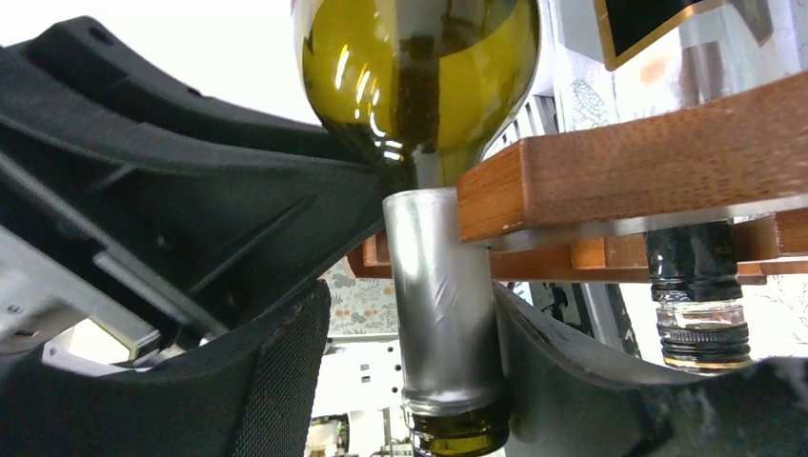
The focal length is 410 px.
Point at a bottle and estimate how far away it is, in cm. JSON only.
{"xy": [419, 66], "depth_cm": 9.8}
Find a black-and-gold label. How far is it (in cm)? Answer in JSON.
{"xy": [635, 21], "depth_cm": 14.3}
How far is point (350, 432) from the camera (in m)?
0.977
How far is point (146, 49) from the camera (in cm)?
40.6
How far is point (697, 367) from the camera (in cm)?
15.0
